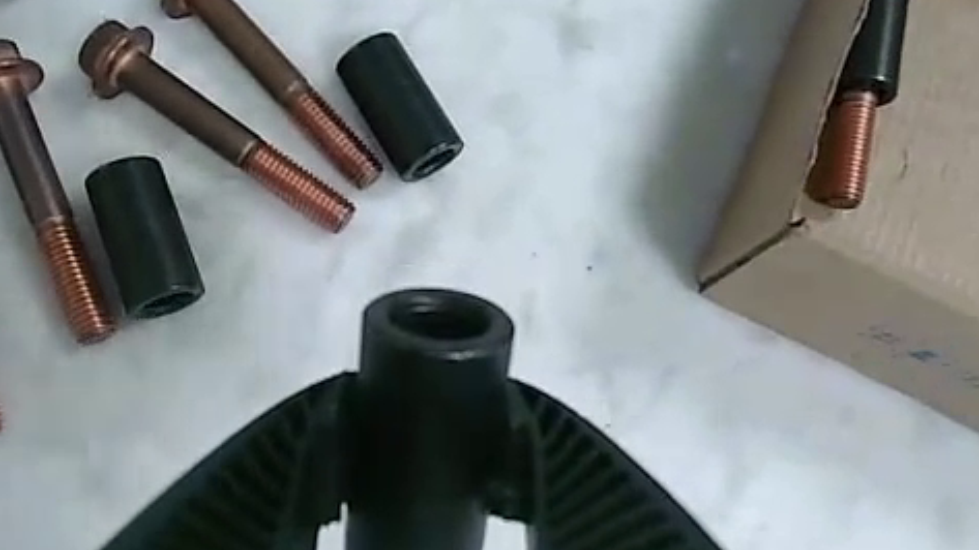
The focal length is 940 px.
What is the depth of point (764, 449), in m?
0.20
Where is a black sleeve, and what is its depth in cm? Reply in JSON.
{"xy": [429, 391], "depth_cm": 11.2}
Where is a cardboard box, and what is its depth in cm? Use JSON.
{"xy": [953, 340], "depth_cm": 17.5}
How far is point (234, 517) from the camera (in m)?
0.10
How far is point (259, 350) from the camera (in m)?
0.21
